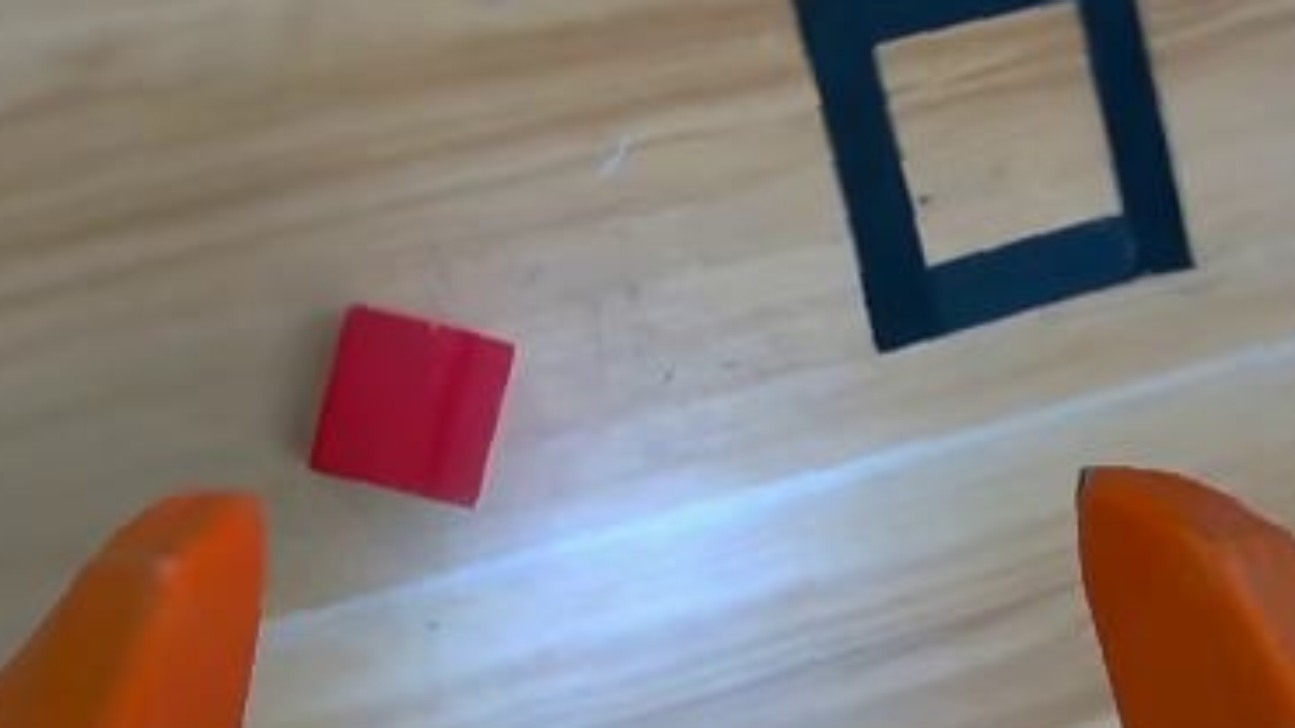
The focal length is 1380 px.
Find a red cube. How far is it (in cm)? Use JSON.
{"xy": [418, 390], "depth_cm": 32.0}
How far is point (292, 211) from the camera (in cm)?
35.3
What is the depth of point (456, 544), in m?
0.363
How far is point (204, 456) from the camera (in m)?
0.351
